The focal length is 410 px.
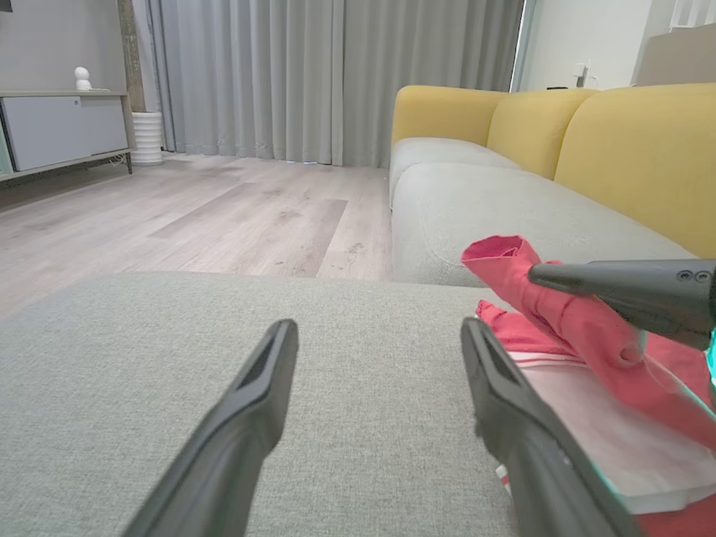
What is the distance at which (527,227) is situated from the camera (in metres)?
0.75

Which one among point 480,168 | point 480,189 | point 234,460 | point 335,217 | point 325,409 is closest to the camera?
point 234,460

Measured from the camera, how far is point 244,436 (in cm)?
6.9

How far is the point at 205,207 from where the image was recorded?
2.14m

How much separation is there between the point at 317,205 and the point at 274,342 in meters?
2.27

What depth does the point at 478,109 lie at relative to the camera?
2692mm

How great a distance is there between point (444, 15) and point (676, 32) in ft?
7.48

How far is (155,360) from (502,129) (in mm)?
2468

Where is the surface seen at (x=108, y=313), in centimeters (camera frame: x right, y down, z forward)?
(-22.5, 4.1, 37.6)

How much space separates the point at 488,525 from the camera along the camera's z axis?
0.19 metres

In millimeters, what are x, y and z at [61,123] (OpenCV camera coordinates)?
(-1500, -733, 2151)

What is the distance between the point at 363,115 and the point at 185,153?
5.366 ft

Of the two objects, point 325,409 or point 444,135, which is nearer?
point 325,409

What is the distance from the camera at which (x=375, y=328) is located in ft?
1.15

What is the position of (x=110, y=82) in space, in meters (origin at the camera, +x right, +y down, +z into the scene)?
(-1.758, -1.321, 3.037)

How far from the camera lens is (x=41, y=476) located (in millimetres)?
205

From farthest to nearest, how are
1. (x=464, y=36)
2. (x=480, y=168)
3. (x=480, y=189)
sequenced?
(x=464, y=36) > (x=480, y=168) > (x=480, y=189)

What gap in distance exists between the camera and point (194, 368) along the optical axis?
0.29 metres

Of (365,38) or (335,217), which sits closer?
(335,217)

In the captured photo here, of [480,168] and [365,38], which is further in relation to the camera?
[365,38]

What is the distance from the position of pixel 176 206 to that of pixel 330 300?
1.97 m

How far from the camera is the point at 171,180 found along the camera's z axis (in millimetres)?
2716

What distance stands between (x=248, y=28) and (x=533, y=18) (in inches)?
87.12
